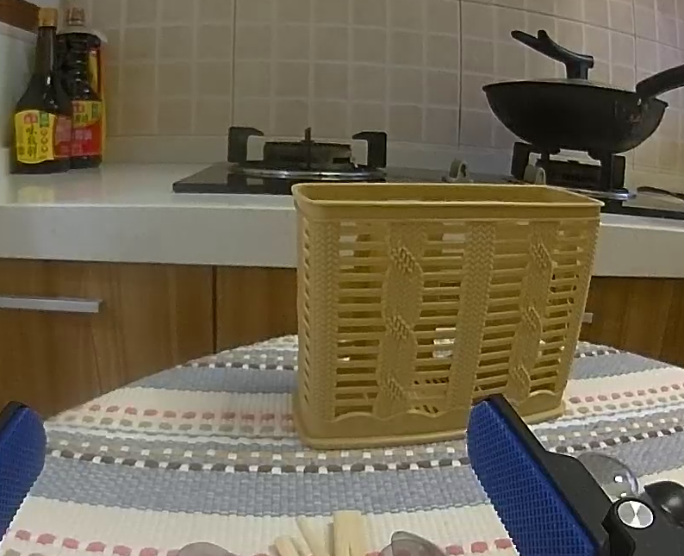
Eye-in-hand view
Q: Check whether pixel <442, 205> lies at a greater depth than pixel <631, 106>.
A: No
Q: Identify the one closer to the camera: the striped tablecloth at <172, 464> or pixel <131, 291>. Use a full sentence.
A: Between the striped tablecloth at <172, 464> and pixel <131, 291>, the one that comes first in depth is the striped tablecloth at <172, 464>.
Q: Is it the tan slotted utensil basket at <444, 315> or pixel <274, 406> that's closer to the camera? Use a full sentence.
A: Checking the tan slotted utensil basket at <444, 315> against pixel <274, 406>, the one with less depth is the tan slotted utensil basket at <444, 315>.
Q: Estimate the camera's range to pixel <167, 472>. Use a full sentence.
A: The distance from the camera to pixel <167, 472> comes out to 0.268 metres.
